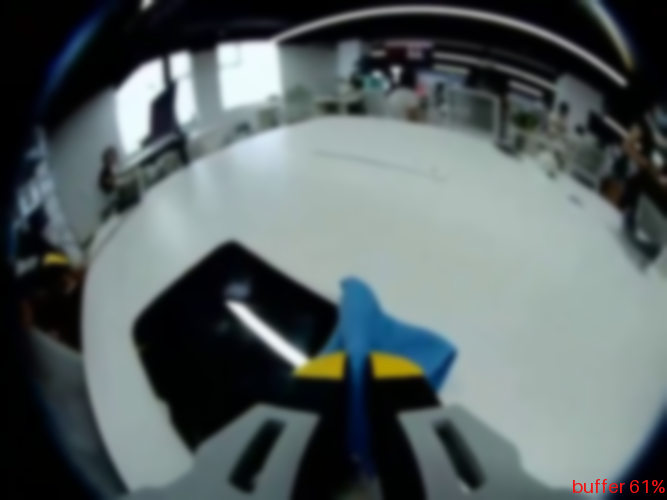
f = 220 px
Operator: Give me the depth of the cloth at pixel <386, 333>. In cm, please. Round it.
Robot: The cloth at pixel <386, 333> sits about 12 centimeters away.
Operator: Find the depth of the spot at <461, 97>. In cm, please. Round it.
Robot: The camera is 113 centimeters from the spot at <461, 97>.
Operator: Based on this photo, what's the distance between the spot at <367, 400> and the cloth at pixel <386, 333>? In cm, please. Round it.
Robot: I get 4 centimeters.
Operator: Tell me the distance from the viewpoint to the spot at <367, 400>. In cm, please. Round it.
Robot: About 8 centimeters from the camera.
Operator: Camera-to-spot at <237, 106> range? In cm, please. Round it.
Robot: 368 centimeters from the camera.
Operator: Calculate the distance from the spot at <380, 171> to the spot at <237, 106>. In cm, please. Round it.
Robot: roughly 523 centimeters
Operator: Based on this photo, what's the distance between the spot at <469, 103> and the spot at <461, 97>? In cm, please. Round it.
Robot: Best guess: 8 centimeters.
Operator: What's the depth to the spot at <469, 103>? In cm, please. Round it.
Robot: That's 112 centimeters.
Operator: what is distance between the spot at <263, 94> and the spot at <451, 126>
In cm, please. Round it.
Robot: Somewhere around 473 centimeters.
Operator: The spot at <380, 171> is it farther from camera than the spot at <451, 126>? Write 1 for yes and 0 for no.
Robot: 0
